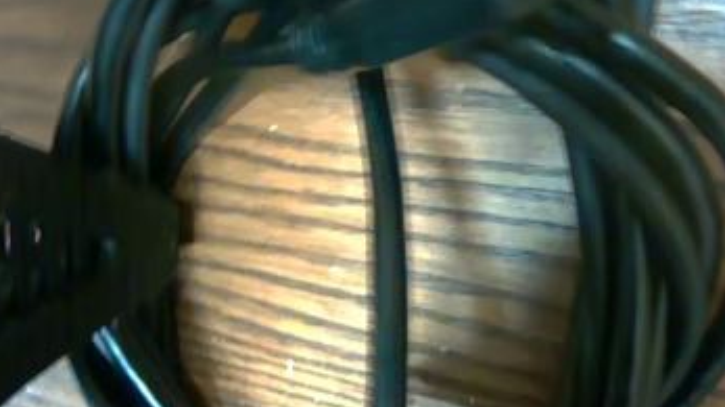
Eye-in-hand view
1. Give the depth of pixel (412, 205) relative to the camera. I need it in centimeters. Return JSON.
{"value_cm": 11.1}
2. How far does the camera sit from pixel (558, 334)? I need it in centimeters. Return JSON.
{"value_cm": 10.1}
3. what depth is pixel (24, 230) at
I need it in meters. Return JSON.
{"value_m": 0.097}
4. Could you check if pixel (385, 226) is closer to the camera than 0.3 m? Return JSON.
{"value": true}
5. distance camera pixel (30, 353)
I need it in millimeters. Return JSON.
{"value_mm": 99}
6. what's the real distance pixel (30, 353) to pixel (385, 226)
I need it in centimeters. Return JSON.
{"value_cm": 5.6}
